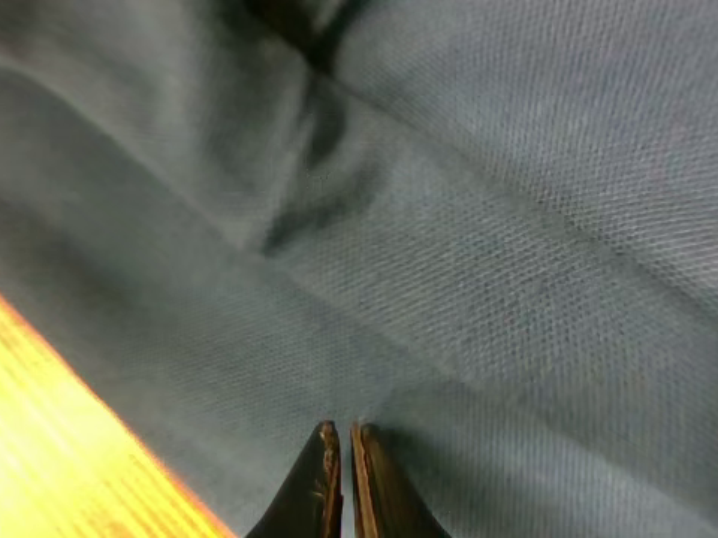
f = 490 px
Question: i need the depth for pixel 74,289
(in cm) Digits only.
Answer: 12.6

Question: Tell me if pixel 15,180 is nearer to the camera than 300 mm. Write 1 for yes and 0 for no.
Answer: 1

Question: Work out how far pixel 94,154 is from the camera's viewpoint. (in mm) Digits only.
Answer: 126

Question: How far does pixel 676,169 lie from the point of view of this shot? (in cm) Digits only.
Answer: 7.8

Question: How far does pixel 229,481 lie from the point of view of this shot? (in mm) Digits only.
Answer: 116

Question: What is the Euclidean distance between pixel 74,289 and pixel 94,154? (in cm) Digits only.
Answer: 3.6

